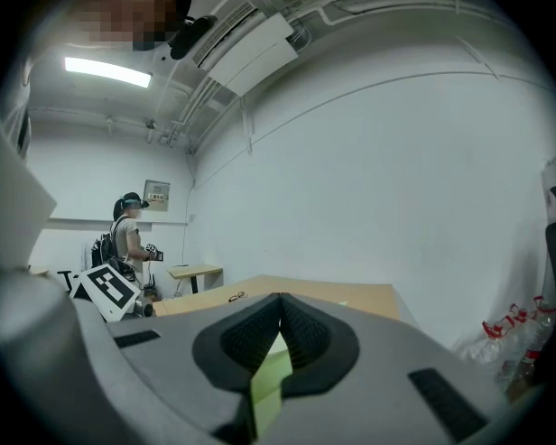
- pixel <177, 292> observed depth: 6.6 feet
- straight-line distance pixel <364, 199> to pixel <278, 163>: 2.6 feet
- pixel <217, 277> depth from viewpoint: 5.8 feet
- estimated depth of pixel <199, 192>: 7.5 feet
